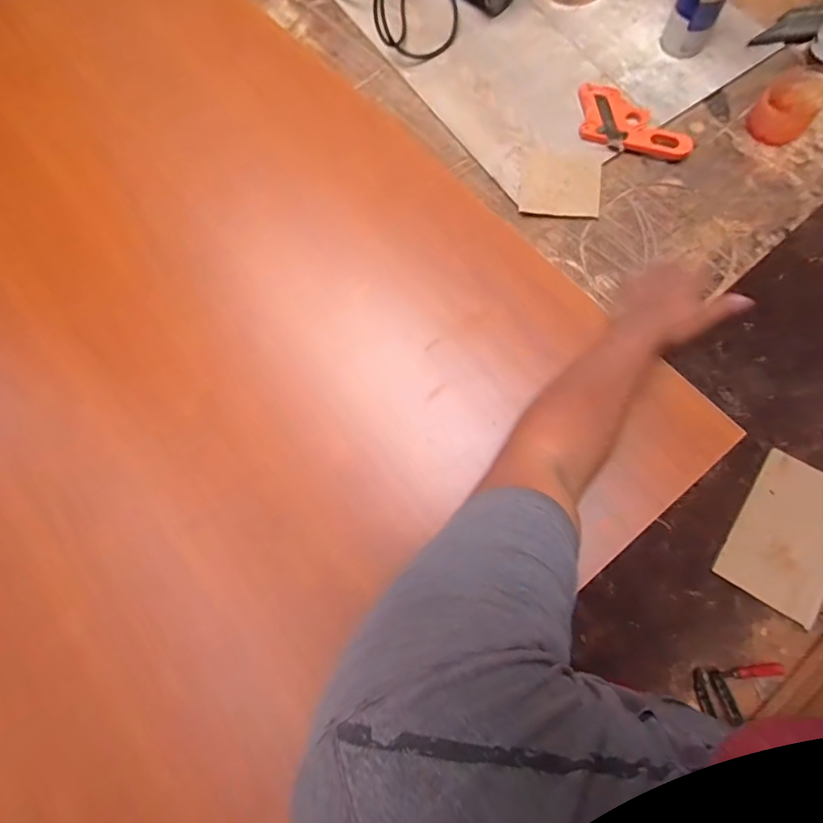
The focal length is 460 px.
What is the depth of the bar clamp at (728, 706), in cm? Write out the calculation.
Edges: (691, 673), (784, 673)
Physical size across the view ≈ 23.1 cm
Size in the image = 784 - 691 = 93 px
Depth = focal length * physical size / size in the image = 460 * 23.1 / 93 = 114.3 cm
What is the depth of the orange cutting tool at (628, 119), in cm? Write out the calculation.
Edges: (580, 107), (694, 144)
Physical size across the view ≈ 17.7 cm
Size in the image = sqrt((694 - 580)^2 + (144 - 107)^2) = 120 px
Depth = focal length * physical size / size in the image = 460 * 17.7 / 120 = 67.8 cm
